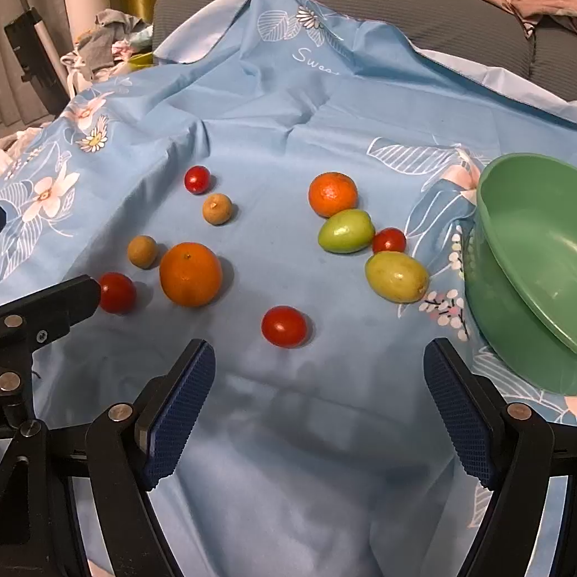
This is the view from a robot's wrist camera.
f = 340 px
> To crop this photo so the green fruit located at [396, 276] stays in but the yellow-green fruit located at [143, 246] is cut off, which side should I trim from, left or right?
left
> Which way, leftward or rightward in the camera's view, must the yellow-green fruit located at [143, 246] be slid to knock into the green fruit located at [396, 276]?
rightward
